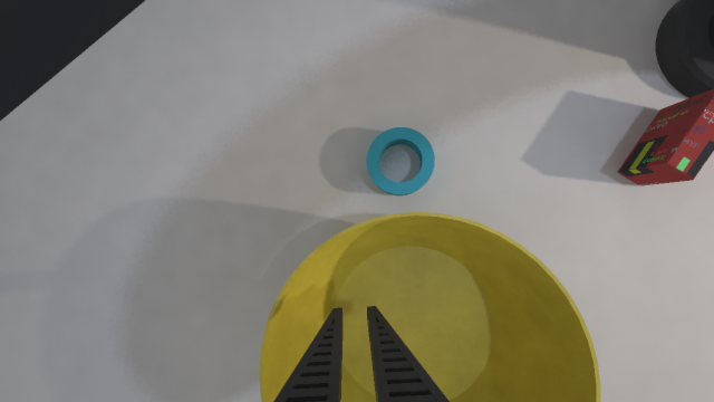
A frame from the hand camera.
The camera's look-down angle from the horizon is 83°.
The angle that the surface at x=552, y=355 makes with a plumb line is 14°.
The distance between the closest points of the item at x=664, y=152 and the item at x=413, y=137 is 13.3 centimetres.
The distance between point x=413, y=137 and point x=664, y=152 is 15.5 centimetres.
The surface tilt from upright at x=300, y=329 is 19°.
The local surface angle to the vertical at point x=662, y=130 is 0°.
